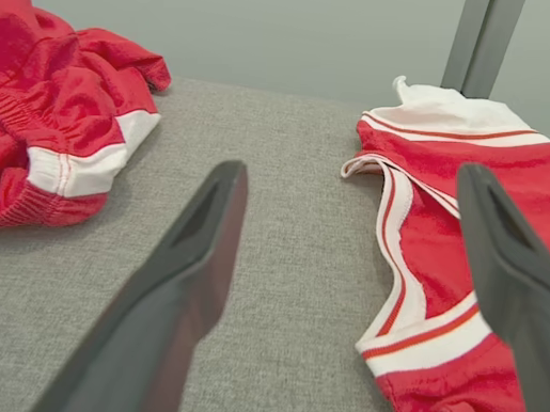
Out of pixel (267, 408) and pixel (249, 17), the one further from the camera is pixel (249, 17).
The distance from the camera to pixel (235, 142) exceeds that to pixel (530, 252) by 0.28 m.
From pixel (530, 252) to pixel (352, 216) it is 0.22 m.
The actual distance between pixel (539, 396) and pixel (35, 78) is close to 0.31 m.
